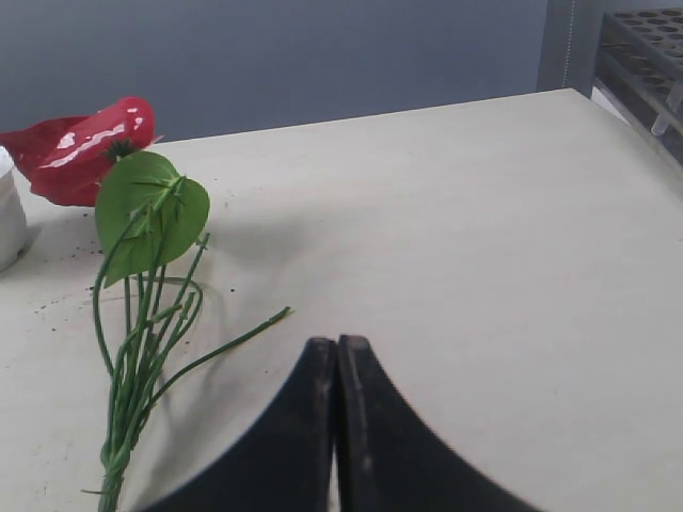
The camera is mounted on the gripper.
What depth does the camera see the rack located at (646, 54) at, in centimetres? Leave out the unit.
51
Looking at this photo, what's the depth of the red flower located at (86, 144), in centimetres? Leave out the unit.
42
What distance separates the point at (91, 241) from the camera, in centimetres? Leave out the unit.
49
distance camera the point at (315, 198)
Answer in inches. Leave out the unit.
20
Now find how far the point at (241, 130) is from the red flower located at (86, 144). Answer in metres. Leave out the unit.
0.52
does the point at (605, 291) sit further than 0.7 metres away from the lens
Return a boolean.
False
